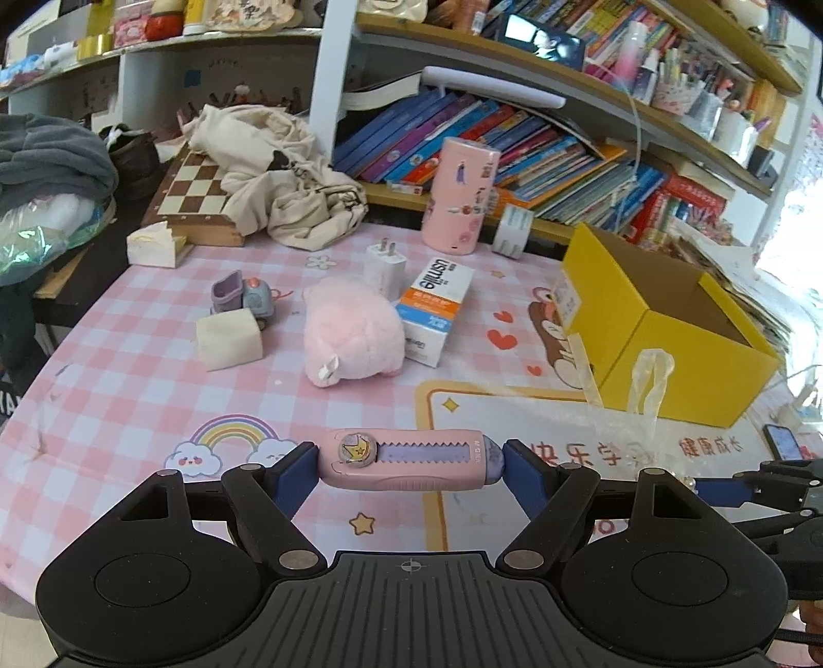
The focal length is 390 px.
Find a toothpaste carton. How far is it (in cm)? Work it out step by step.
Pixel: (437, 305)
Edges: (401, 298), (454, 319)
Size in the image = √((454 - 401)² + (319 - 298)²) = 57 px
Real size ≈ 5.4 cm
Distance from the camera = focal length × real size / size in the image = 390 × 5.4 / 57 = 36.9 cm
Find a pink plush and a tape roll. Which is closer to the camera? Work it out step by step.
Pink plush: at (350, 331), depth ≈ 27.1 cm
Tape roll: at (514, 231), depth ≈ 54.1 cm
Depths: 27.1 < 54.1
Closer to the camera: pink plush
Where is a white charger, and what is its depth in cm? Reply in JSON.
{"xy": [385, 270], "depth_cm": 39.7}
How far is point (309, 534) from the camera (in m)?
0.21
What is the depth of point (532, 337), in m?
0.43
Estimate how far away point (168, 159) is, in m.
0.45
